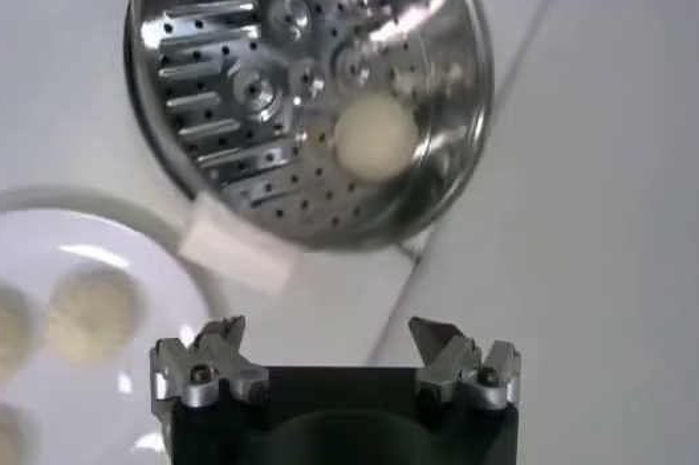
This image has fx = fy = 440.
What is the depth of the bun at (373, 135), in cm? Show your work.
Physical size ≈ 7.6 cm
Edge pixels: (346, 108), (406, 168)
Apparent size = √((406 − 346)² + (168 − 108)²) = 85 px
Depth = focal length × physical size ÷ apparent size = 440 × 7.6 ÷ 85 = 39.3 cm
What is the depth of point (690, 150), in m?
0.868
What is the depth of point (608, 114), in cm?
74.4
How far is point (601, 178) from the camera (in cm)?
74.5
